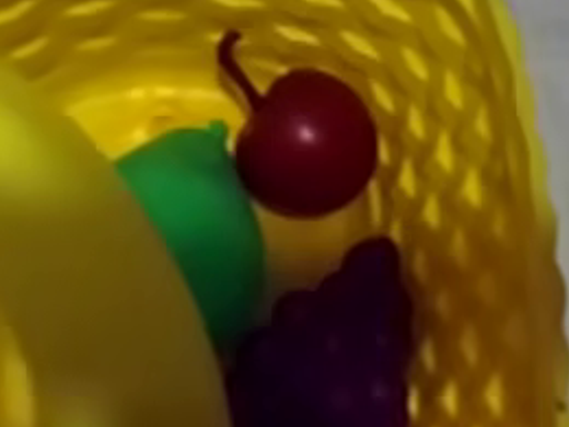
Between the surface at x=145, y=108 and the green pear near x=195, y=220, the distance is 0.078 meters.
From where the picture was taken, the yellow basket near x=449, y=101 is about 0.245 meters away.
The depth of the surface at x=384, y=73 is 0.268 meters.
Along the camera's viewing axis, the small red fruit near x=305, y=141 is 0.261 meters out.
